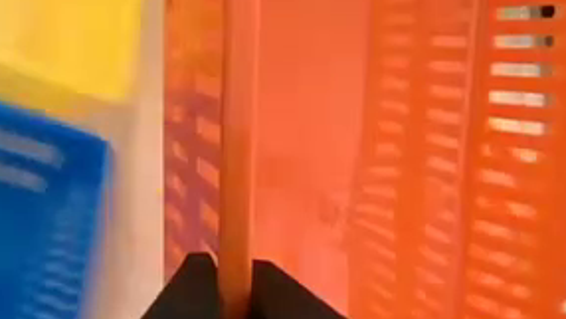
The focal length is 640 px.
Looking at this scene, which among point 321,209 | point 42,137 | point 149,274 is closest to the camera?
point 321,209

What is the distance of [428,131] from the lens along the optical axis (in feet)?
0.61

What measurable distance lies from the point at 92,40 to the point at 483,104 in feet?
0.74

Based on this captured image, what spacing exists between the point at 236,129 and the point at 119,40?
26.3 centimetres

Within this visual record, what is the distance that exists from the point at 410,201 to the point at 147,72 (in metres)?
0.21

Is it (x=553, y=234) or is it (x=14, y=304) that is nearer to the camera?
(x=553, y=234)

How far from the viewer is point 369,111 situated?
18.3cm

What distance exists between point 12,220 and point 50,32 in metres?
0.11

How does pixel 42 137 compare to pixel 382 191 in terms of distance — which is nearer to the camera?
pixel 382 191

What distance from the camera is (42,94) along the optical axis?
0.28m

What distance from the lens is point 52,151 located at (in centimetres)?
27.1

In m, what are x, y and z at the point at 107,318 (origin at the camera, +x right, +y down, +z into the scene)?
(-0.084, 0.076, 0.297)

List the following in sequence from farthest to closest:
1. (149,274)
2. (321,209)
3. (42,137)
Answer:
(149,274) > (42,137) > (321,209)

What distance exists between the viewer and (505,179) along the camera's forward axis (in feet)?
0.61

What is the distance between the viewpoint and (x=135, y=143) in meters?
0.34

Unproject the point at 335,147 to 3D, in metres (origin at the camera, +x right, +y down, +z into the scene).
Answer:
(0.013, -0.003, 0.179)

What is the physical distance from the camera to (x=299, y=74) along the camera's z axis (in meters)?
0.17

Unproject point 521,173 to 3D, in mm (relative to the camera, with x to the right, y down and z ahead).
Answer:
(62, 4, 183)

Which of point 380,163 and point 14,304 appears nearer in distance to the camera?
point 380,163

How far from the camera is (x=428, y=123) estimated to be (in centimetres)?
18.7

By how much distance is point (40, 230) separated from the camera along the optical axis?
28.6 centimetres

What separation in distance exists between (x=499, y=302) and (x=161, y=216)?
192 mm
